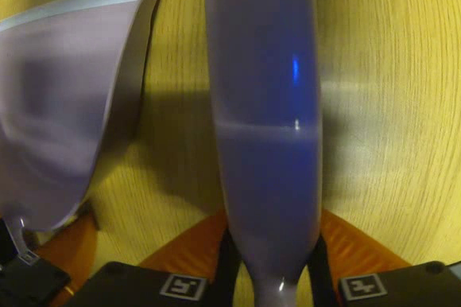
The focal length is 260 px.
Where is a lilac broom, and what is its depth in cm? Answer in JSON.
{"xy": [264, 84], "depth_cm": 7.7}
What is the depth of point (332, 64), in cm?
12.8
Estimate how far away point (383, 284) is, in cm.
6.2
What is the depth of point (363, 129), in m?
0.14
